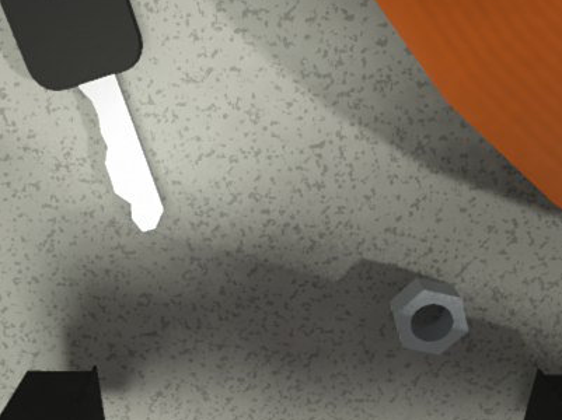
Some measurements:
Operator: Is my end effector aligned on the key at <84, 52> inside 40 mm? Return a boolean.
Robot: false
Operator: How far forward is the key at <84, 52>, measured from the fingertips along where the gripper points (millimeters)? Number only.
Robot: 13
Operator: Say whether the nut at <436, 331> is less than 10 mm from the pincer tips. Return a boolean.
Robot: false
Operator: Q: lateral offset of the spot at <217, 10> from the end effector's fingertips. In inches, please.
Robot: left: 0.7
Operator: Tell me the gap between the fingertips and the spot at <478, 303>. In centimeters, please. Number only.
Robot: 3.9
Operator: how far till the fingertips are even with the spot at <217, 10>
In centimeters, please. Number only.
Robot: 1.6
